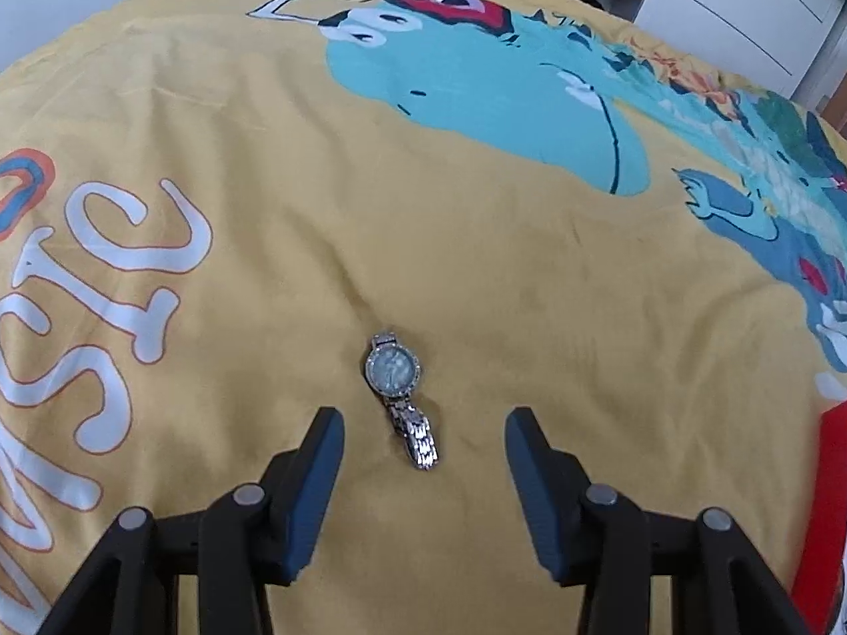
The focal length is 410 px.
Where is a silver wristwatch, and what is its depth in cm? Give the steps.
Pixel: (392, 367)
Edge pixels: (373, 336), (436, 448)
Span in pixels = √((436 - 373)² + (448 - 336)²) = 129 px
Physical span ≈ 5.4 cm
Distance from the camera = focal length × physical span / span in pixels = 410 × 5.4 / 129 = 17.2 cm
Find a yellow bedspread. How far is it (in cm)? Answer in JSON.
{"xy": [158, 244], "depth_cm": 17.0}
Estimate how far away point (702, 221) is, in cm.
29.1
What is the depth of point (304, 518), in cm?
7.7
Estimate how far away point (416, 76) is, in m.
0.31
